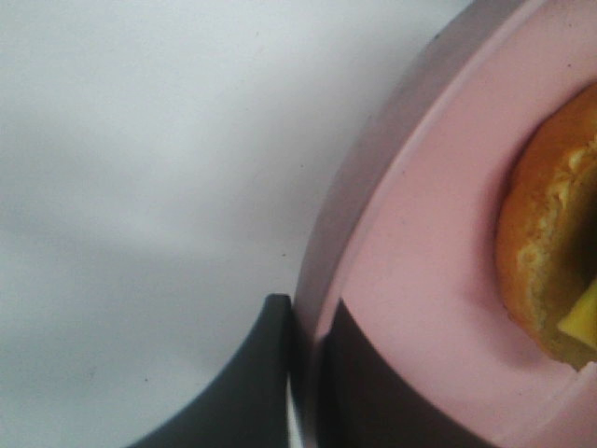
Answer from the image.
Distance, the point at column 191, row 142 to the point at column 5, row 289 in centimetres? Roughly is fine.

9 centimetres.

Say how far the point at column 133, row 418 is from the point at column 563, row 392. Report lengths in centimetres. Roughly is fine.

18 centimetres.

what's the real distance the point at column 207, row 152 to the point at column 399, row 222
Report lengths in centimetres. Roughly is fine.

9 centimetres.

Would you say the point at column 5, row 289 sits under 8 centimetres away from the camera?

No.

